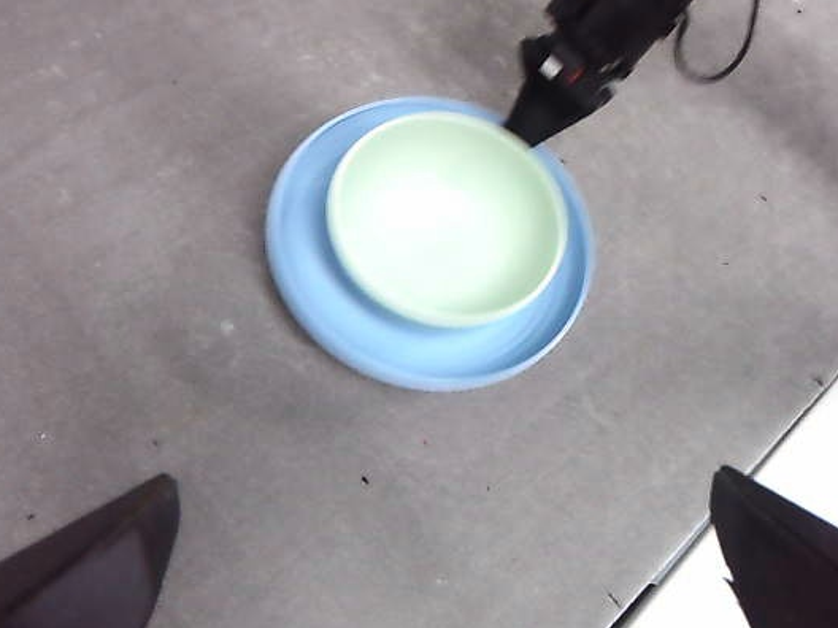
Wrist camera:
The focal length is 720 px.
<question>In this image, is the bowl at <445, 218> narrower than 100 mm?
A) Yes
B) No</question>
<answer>B) No</answer>
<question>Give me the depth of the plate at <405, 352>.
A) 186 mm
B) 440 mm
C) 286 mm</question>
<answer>B) 440 mm</answer>
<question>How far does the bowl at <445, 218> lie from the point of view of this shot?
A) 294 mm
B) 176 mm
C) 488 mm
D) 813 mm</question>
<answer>C) 488 mm</answer>
